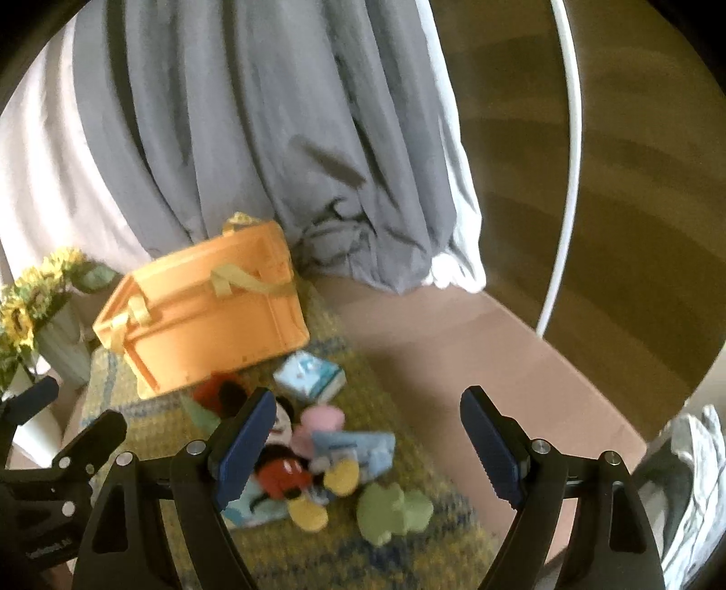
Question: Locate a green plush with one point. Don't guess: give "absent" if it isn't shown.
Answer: (393, 506)

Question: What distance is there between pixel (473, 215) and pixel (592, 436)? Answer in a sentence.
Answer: I'd say 392 millimeters.

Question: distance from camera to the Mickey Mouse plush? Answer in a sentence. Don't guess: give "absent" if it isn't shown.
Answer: I'd say 214 millimeters.

